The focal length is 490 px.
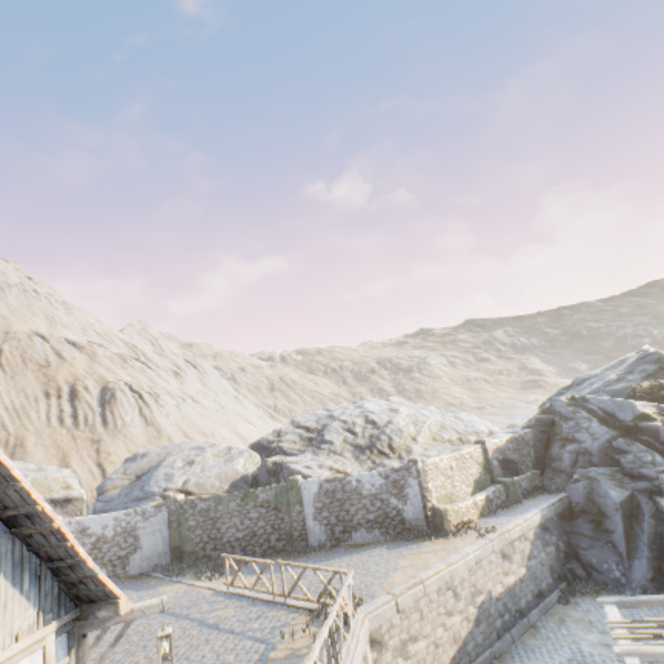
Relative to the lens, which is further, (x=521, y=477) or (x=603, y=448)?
(x=521, y=477)

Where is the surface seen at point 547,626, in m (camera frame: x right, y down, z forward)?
(8.20, 11.11, 20.16)

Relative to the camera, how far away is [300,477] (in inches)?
970

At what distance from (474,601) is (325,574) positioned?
17.8ft

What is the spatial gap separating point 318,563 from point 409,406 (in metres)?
20.9

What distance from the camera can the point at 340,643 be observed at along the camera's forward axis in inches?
490

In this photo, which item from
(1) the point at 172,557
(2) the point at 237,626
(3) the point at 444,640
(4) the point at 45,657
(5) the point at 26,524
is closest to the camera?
(5) the point at 26,524

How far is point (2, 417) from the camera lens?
4773cm

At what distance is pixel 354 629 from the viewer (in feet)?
45.6

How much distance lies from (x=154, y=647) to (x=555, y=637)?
14.0 meters

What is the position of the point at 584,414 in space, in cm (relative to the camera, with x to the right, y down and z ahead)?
(1368, 434, 2758)

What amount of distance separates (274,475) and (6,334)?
52793mm

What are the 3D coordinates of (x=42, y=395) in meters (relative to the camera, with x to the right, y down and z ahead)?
(-31.26, 6.71, 53.20)

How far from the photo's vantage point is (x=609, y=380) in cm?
3155

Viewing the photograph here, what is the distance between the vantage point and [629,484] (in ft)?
77.6

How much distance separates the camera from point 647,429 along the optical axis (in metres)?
25.1

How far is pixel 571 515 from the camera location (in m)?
25.2

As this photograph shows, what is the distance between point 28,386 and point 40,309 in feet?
92.1

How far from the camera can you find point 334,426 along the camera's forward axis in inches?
1343

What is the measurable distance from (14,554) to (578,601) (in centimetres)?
2203

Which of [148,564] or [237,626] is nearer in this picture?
[237,626]

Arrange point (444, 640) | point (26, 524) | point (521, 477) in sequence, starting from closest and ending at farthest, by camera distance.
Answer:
1. point (26, 524)
2. point (444, 640)
3. point (521, 477)

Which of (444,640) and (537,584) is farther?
(537,584)
